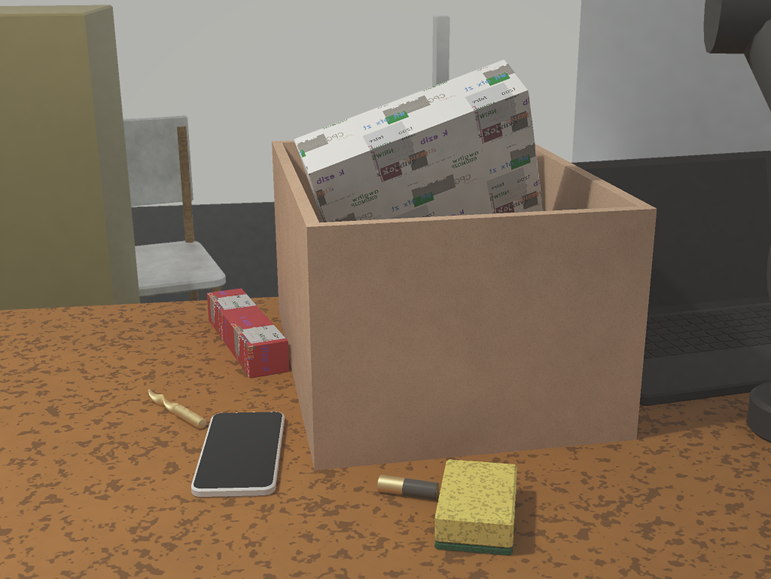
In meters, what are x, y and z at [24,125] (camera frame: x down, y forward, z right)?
(-0.306, 1.791, -0.675)

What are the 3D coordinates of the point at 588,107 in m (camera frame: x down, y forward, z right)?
(-1.143, 6.022, 1.275)

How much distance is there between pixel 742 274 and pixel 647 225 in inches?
17.36

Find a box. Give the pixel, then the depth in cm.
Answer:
[248,333], 104.9 cm

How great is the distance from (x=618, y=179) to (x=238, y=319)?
48.4 cm

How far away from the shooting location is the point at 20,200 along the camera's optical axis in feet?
6.02

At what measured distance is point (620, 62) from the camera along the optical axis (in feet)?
18.55

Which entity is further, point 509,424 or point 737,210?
point 737,210

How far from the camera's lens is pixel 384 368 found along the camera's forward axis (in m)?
0.82

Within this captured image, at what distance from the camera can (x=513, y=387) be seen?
2.783 ft

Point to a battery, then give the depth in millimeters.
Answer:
(408, 487), 790 millimeters

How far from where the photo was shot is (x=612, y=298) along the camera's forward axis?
83.8 centimetres

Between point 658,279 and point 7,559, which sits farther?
point 658,279

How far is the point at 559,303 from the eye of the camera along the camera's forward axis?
830 millimetres

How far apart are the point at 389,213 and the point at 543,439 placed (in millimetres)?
254

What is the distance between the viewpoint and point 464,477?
0.77m

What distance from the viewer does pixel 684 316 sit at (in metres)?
1.16

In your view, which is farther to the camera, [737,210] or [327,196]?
[737,210]

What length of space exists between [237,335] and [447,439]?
0.31 meters
